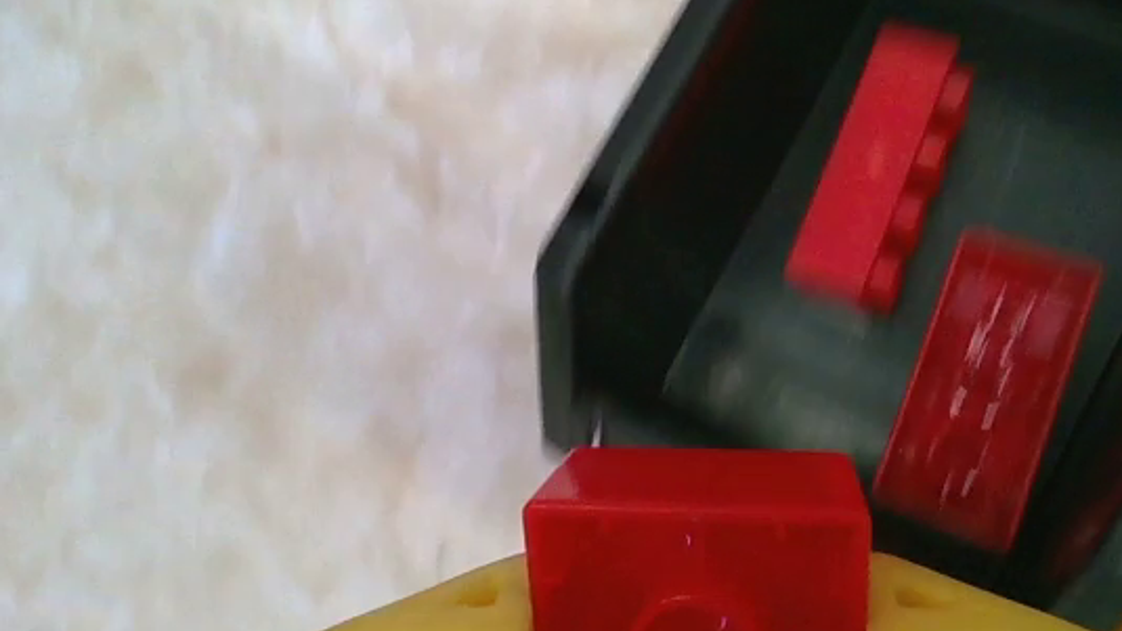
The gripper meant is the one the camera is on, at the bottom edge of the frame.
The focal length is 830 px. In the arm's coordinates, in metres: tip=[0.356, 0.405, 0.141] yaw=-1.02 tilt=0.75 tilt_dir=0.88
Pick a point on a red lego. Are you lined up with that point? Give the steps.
Red lego: at (695, 596)
Where the gripper would land if lowered vertically: (676, 601)
Offset right in the picture ≈ 0.007 m
Offset up in the picture ≈ 0.002 m
Picture right, in the arm's axes = (cos(yaw), sin(yaw)) = (cos(-1.02), sin(-1.02)) = (0.523, -0.852)
Picture up, in the arm's axes = (-sin(yaw), cos(yaw)) = (0.852, 0.523)
Move = offset right · picture right + offset up · picture up = 0.007 · (0.523, -0.852) + 0.002 · (0.852, 0.523) = (0.005, -0.005) m
Goal = tip + move = (0.356, 0.405) + (0.005, -0.005) = (0.361, 0.400) m
Length of the move = √(0.005² + (-0.005)²) = 0.007 m
Lined up (within 0.02 m)? 0.007 < 0.02, so yes
